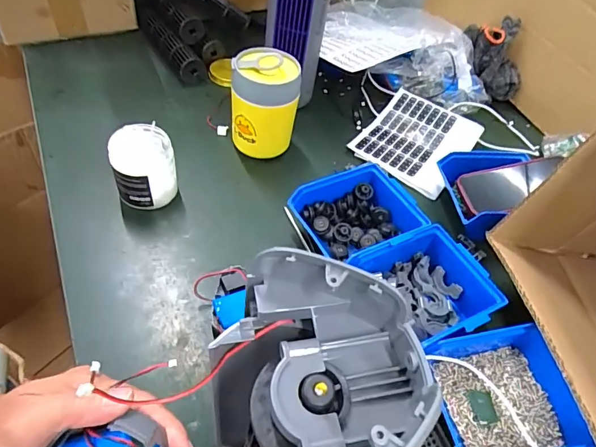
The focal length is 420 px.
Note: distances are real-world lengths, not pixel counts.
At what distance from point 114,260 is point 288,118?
0.293 metres

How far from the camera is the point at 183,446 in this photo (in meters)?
0.274

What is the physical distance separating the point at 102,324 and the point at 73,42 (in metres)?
0.596

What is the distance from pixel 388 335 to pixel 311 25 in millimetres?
570

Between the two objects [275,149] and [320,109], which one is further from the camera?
[320,109]

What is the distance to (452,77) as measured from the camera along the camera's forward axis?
2.466 ft

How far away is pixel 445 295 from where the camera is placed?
50.3 centimetres

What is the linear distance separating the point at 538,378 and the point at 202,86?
659mm

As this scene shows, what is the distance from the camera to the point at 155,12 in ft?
2.572

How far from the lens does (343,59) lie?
0.712m

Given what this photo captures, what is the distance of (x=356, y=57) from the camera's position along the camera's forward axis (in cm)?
72.2

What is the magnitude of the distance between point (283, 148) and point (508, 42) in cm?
47.2

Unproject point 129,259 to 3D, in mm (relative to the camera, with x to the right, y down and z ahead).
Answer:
(-201, 43, 501)

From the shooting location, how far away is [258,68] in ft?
1.865

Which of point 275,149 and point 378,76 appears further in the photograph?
point 378,76

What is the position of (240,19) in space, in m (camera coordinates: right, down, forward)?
(-0.118, -0.414, 0.861)

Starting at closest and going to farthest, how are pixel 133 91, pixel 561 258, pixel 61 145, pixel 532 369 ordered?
pixel 532 369
pixel 561 258
pixel 61 145
pixel 133 91

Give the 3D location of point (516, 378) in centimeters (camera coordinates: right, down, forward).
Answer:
(22.3, 15.9, 43.9)

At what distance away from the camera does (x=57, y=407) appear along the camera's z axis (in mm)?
253

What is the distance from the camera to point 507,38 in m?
0.763

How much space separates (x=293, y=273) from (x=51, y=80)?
2.425 feet

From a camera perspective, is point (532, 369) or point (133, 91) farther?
point (133, 91)

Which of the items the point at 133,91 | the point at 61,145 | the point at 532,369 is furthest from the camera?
the point at 133,91
